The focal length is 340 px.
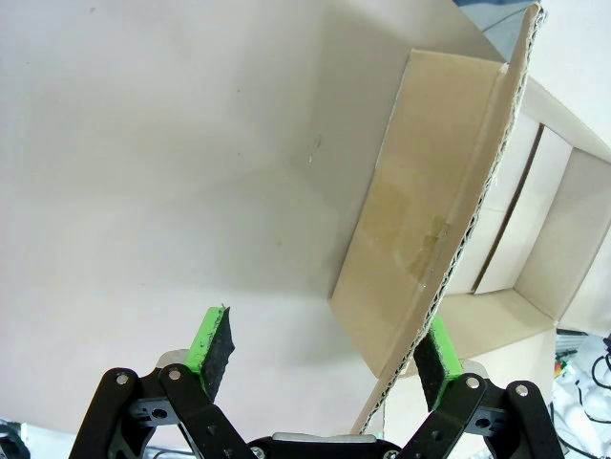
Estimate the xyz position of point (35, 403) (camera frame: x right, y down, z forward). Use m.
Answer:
(-0.278, 0.156, 0.241)

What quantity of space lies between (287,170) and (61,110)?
174 millimetres

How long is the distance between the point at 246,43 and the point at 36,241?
208 mm

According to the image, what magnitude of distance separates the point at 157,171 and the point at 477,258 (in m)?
0.350

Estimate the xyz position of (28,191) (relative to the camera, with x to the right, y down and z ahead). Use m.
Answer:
(-0.198, -0.039, 0.181)

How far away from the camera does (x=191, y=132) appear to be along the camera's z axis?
0.719 ft

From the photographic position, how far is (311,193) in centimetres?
28.0

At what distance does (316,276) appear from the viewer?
31.9 cm

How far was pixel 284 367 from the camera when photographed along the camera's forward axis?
0.354 meters

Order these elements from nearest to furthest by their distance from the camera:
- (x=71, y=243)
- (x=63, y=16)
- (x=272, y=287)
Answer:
(x=63, y=16)
(x=71, y=243)
(x=272, y=287)

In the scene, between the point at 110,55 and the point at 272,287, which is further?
the point at 272,287

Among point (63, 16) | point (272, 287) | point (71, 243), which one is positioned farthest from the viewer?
point (272, 287)

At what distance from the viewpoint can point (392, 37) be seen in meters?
0.246

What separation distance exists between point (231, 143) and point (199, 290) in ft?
0.398

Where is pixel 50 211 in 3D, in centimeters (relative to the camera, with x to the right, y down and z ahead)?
(-18.6, -2.5, 19.4)

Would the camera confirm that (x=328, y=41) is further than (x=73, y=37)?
Yes

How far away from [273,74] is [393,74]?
0.348 ft

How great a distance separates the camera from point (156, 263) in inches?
9.73

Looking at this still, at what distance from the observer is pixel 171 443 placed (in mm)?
341

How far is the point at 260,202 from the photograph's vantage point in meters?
0.264

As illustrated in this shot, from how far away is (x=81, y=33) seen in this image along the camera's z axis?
0.156m

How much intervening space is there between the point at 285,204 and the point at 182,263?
0.095 metres

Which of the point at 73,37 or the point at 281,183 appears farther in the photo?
the point at 281,183
